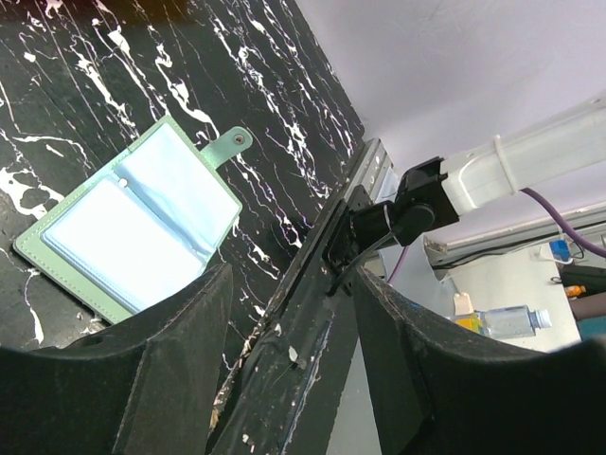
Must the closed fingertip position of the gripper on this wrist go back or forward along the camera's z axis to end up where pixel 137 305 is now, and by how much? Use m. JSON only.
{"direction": "forward", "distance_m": 0.086}

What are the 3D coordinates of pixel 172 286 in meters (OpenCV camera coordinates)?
(-0.086, 0.039, 0.258)

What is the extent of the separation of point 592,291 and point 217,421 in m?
3.29

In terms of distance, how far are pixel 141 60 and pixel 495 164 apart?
0.36 metres

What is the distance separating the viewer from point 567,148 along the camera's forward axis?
0.36 metres

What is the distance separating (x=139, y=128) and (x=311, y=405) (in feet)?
0.95

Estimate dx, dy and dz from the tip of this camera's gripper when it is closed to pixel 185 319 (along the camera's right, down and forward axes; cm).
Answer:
(-2.5, 0.3, -6.1)

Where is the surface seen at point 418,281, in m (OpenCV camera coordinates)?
(0.230, 0.095, 0.698)

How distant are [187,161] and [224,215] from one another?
54 mm

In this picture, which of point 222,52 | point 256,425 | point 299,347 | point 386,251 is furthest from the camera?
point 386,251

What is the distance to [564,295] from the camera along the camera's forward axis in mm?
2621

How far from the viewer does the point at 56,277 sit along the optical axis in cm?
20.7

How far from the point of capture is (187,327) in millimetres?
88

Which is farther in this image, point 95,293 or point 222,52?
point 222,52

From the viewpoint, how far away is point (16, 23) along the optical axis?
0.24 m

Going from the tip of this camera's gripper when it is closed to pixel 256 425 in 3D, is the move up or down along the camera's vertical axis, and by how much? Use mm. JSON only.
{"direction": "down", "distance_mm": 140}

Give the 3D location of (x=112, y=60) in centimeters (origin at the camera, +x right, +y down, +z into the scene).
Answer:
(-14.4, -13.3, 28.7)

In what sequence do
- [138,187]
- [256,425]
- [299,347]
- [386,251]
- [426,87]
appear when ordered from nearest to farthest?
[138,187] < [256,425] < [299,347] < [386,251] < [426,87]

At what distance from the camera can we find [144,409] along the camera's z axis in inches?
2.50

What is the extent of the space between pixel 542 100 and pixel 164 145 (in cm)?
63.4

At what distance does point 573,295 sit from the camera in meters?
2.68

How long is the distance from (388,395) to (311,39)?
647 mm

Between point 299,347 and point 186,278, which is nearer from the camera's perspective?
point 186,278

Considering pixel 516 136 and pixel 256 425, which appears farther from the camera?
pixel 516 136

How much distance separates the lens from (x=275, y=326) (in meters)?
0.35

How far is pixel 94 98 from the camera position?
0.27 m

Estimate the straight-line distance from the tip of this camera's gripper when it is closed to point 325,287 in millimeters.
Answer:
295
